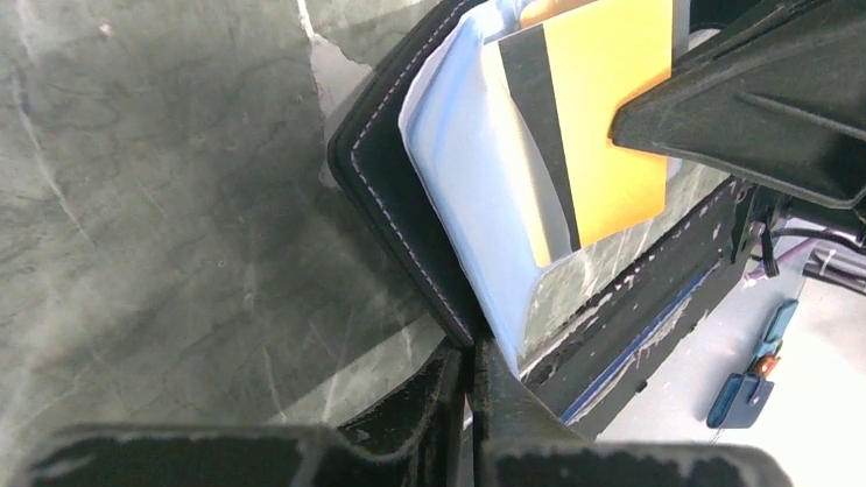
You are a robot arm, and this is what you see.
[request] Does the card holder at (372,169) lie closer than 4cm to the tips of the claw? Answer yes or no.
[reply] No
